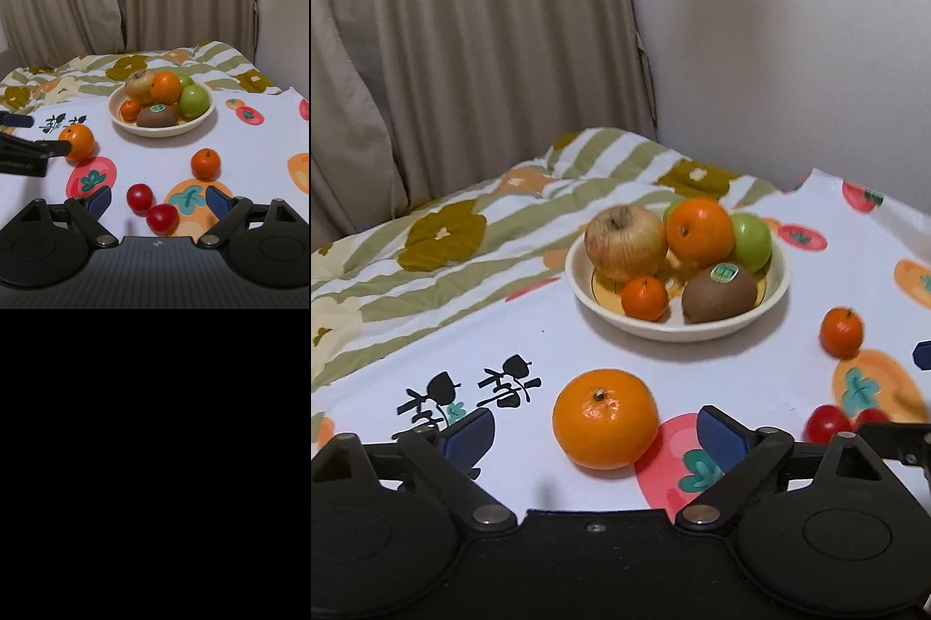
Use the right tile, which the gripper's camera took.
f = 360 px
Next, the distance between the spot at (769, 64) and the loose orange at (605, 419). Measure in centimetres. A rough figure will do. Roughly 110 centimetres in a straight line.
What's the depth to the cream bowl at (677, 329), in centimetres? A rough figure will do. Depth: 24 centimetres.
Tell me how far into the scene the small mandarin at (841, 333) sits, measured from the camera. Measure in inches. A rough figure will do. 9 inches from the camera.
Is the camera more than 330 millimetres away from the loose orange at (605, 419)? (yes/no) no
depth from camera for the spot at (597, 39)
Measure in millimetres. About 1111 millimetres from the camera.
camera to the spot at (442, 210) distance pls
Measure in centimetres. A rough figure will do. Around 87 centimetres.
